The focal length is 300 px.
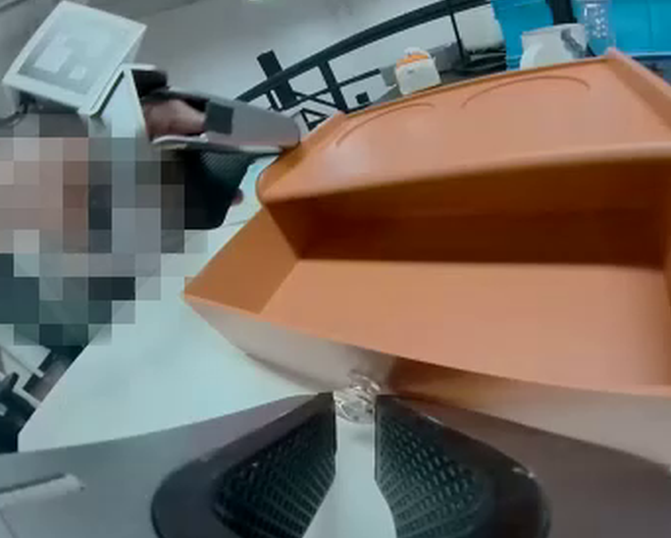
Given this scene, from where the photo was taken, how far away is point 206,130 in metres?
0.163

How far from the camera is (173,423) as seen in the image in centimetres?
18.7

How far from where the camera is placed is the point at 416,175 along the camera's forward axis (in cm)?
15.0

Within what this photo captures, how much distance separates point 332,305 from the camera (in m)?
0.200

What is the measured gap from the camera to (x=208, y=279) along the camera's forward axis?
210mm

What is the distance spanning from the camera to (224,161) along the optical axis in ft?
0.651

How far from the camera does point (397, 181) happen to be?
0.157 meters

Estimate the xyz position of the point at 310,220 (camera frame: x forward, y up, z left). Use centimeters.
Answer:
(25.5, 4.2, 2.2)

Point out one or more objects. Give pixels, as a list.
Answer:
- small clear knob (356,397)
- tray (507,307)

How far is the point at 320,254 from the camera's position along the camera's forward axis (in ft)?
0.799
